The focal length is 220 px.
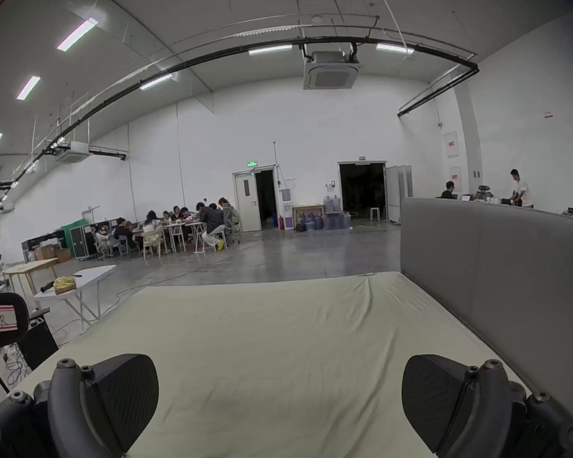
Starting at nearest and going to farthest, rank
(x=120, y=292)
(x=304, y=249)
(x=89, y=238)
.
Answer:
1. (x=120, y=292)
2. (x=304, y=249)
3. (x=89, y=238)

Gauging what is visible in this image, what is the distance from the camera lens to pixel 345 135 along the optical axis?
6.763 metres

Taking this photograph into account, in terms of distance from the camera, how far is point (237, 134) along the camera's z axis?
695.3cm

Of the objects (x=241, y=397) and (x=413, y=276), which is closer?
(x=241, y=397)

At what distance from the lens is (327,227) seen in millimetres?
6446

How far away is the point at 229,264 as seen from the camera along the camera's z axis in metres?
3.842

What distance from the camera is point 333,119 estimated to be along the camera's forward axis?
21.995ft

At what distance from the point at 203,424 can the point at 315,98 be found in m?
8.070

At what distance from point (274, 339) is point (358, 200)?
23.764ft

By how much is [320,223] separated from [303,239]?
1.251 metres

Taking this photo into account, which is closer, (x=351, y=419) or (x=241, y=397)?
(x=351, y=419)

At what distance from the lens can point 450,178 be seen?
6275 mm

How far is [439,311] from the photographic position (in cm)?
82.1

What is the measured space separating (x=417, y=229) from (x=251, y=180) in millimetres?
6630

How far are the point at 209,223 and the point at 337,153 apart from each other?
4.647 m

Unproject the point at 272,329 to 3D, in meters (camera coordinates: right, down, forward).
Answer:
(-0.058, 0.440, 0.886)

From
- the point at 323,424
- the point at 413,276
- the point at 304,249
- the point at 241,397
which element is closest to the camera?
the point at 323,424

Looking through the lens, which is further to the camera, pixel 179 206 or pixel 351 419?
pixel 179 206

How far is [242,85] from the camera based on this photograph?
21.853 ft

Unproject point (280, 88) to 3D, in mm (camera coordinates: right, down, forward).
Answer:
(-167, -4902, 6631)

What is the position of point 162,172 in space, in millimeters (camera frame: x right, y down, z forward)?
(-4601, -2212, 7230)

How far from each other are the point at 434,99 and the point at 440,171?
284.9 centimetres

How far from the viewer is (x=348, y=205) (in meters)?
7.420
